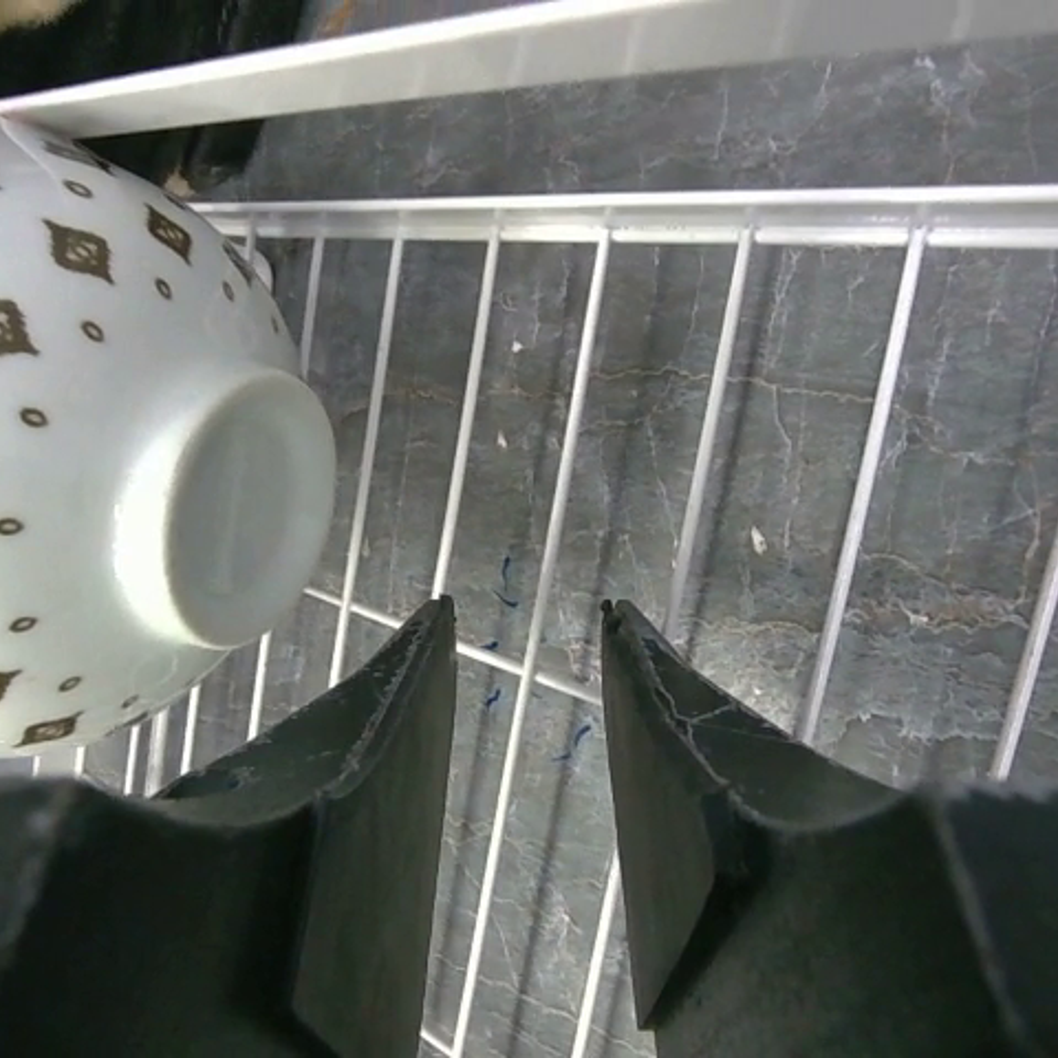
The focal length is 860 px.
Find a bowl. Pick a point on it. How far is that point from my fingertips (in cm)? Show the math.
Where the fingertips would meet: pixel (527, 629), depth ≈ 14.9 cm
Bowl: pixel (84, 457), depth ≈ 11.5 cm
Ahead = object depth - fingertip depth = 11.5 - 14.9 = -3.4 cm
Right of the fingertips ≈ -5.9 cm
Down from the fingertips ≈ -2.7 cm
Distance = sqrt(ahead^2 + right^2 + down^2) = sqrt((-3.4)^2 + (-5.9)^2 + (-2.7)^2) = 7.3 cm
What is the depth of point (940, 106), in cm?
16.2
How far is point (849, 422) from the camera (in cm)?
17.3
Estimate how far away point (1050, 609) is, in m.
0.152
